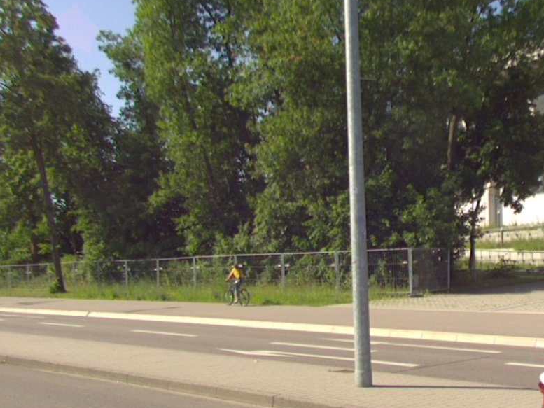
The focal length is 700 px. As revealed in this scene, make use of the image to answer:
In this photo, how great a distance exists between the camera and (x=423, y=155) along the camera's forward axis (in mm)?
34141

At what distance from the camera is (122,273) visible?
50.6m

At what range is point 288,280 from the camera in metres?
34.1

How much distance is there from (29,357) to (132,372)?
3.56 meters

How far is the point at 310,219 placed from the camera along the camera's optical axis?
35771mm

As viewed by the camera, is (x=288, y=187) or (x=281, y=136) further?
(x=288, y=187)

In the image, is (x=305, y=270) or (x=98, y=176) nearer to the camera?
(x=305, y=270)

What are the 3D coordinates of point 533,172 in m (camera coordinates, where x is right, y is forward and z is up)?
(15.56, 40.32, 1.89)

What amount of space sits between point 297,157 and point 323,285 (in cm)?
629

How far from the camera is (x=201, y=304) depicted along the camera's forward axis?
31.6 meters

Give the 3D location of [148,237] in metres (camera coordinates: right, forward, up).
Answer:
(-8.01, 47.42, -2.22)

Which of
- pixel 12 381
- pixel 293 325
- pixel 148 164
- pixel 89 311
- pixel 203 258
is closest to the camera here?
pixel 12 381

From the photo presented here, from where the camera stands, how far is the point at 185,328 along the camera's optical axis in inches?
872

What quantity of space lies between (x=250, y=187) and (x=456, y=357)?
28386mm

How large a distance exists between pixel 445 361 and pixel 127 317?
56.4ft

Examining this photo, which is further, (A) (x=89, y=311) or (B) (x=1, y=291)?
(B) (x=1, y=291)

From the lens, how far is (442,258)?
114ft

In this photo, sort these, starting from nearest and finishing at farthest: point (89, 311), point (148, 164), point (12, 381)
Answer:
1. point (12, 381)
2. point (89, 311)
3. point (148, 164)

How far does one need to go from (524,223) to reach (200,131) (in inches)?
1647

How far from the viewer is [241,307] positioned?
1104 inches

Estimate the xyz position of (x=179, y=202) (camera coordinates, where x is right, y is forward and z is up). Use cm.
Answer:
(-598, 4747, 3)

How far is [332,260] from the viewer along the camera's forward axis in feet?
106

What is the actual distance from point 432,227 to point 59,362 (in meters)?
21.6
